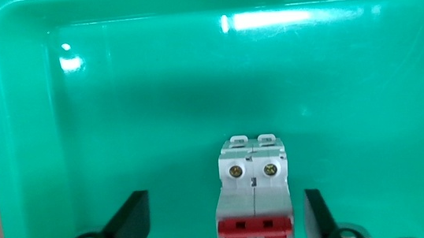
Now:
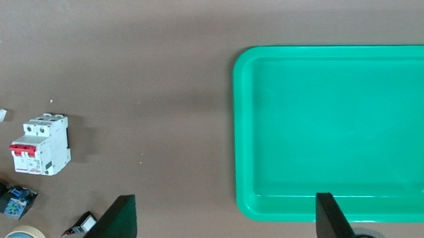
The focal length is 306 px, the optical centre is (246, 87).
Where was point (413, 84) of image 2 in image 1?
[395, 52]
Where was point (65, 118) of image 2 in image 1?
out of view
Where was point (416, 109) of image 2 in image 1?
[412, 109]
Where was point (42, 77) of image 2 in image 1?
out of view
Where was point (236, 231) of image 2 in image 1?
out of view
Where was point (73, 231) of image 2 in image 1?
out of view
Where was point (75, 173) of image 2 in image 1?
out of view
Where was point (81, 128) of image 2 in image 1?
out of view
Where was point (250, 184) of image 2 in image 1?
out of view
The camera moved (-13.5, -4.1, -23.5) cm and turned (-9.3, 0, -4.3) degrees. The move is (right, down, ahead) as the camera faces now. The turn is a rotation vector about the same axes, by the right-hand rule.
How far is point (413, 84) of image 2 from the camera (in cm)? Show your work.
Match in image 1: (395, 52)
Lens distortion: small
Without the rotation = (395, 52) rotated by (9.3, 0, 4.3) degrees = (404, 12)
Disparity in y = 12 - 84 = -72 px
Pixels from centre = 12 - 87 = -75 px
Depth = (focal length × move down - pixels from centre × move ahead) / disparity = (306 × (-4.1) - (-75) × (-23.5)) / (-72) = (-1254.6 - 1762.5) / (-72) = -3017.1 / (-72) = 41.9 cm
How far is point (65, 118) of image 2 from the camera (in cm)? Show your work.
Match in image 1: out of view, so can't triangulate
Depth ≈ 44.7 cm
